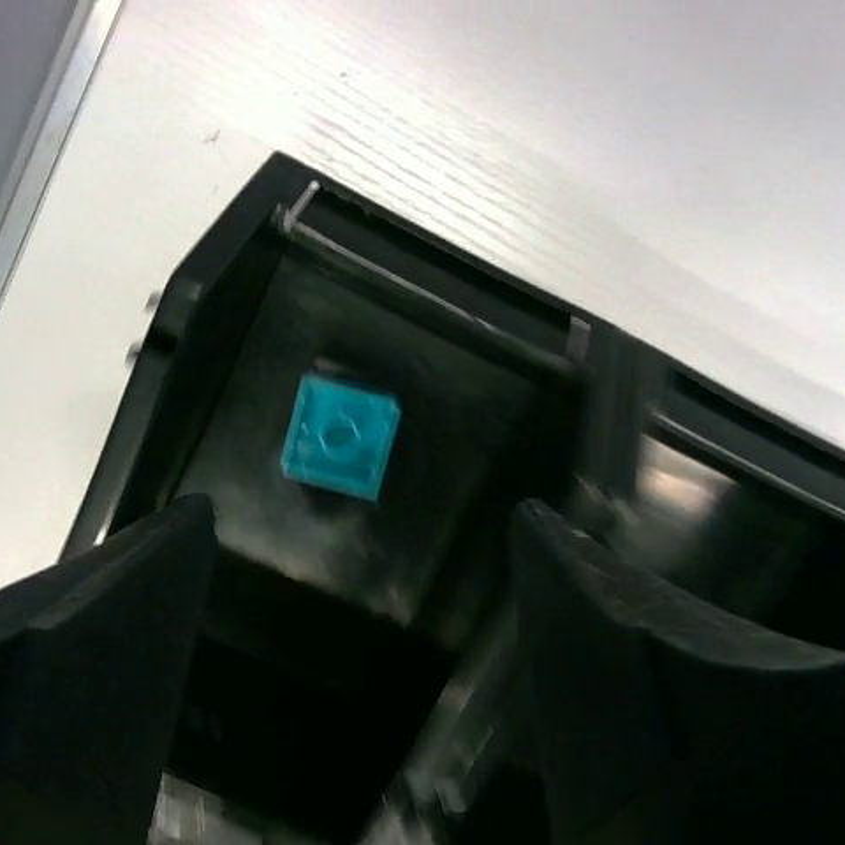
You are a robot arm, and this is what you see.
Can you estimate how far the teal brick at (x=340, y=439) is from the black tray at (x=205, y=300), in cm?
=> 7.6 centimetres
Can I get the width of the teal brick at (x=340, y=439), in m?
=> 0.034 metres
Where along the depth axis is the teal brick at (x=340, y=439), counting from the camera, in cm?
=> 22.6 centimetres
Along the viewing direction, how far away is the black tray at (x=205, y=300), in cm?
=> 16.5 centimetres
